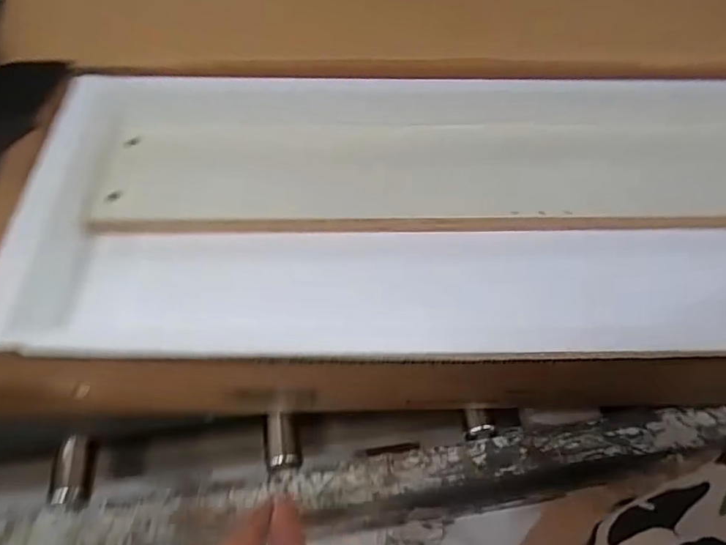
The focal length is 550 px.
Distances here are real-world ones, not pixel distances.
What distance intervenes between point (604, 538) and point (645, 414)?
13.62 inches

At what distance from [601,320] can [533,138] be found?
0.811 ft

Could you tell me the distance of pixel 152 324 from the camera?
641 millimetres

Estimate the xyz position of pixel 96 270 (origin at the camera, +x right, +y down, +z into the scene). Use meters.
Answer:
(-0.306, -0.002, 0.640)

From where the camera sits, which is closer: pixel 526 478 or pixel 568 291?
pixel 526 478

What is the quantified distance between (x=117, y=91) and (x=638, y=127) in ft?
2.190

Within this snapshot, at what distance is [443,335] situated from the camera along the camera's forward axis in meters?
0.669

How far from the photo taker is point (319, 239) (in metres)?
0.649

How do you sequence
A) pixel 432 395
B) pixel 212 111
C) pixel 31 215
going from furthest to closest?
1. pixel 212 111
2. pixel 31 215
3. pixel 432 395

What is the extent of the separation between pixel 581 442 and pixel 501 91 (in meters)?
0.435

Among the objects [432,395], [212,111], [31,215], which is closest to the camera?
[432,395]

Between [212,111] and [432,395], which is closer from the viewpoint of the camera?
[432,395]

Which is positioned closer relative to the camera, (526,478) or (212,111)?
(526,478)

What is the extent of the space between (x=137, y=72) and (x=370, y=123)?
308 mm

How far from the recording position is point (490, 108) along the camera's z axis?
0.712 m

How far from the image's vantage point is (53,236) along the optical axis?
2.083 ft

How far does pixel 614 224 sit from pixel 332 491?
0.442 metres

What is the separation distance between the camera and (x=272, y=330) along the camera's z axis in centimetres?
66.1

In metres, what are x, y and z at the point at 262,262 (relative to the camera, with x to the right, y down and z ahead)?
(-0.118, -0.012, 0.646)

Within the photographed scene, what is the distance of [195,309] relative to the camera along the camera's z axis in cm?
64.7

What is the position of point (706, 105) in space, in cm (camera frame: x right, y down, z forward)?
(44.6, -21.6, 71.0)

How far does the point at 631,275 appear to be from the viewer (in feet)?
2.132

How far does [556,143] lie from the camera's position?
71.6 centimetres
